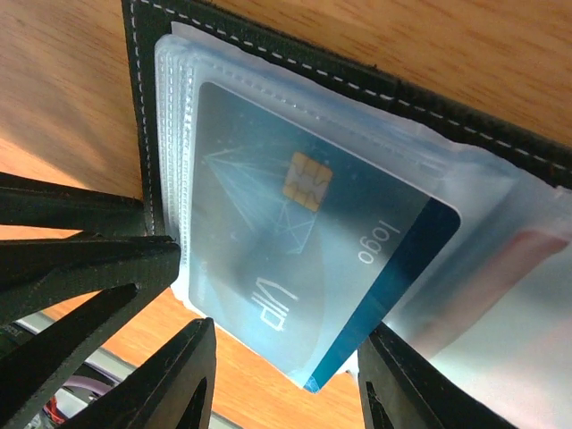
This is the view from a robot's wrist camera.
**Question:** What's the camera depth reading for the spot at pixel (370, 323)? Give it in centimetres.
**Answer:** ~8.1 cm

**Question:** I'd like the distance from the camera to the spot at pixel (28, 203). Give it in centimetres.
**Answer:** ~9.1 cm

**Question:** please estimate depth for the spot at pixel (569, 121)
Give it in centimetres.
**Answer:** ~5.8 cm

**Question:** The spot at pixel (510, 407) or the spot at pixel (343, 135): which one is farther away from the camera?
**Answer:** the spot at pixel (510, 407)

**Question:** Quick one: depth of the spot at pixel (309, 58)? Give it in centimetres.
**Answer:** ~6.3 cm

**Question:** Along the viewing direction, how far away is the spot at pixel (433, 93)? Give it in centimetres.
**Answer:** ~6.2 cm

